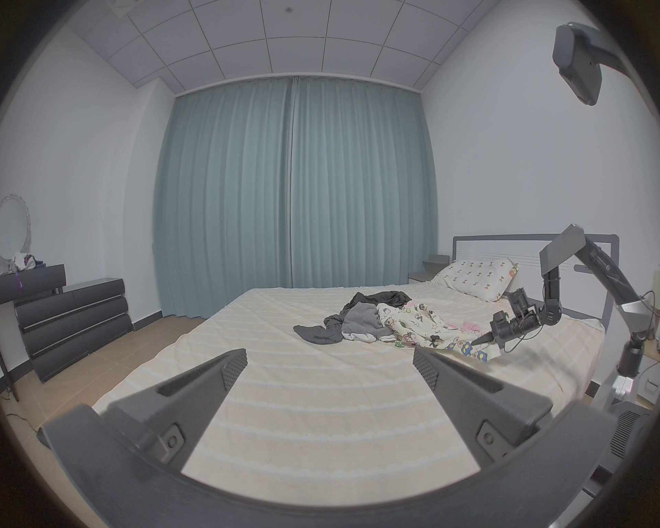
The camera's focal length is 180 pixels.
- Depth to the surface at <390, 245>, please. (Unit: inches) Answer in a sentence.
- In this image, the depth of the surface at <390, 245> is roughly 72.0 inches.
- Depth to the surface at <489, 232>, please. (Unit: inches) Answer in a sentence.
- In this image, the depth of the surface at <489, 232> is roughly 45.9 inches.
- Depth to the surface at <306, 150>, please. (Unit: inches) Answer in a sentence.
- In this image, the depth of the surface at <306, 150> is roughly 64.4 inches.
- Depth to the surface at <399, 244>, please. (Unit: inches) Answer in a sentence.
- In this image, the depth of the surface at <399, 244> is roughly 72.3 inches.
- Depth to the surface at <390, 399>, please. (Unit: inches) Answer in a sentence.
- In this image, the depth of the surface at <390, 399> is roughly 13.5 inches.
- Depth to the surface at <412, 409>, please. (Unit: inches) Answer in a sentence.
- In this image, the depth of the surface at <412, 409> is roughly 11.8 inches.
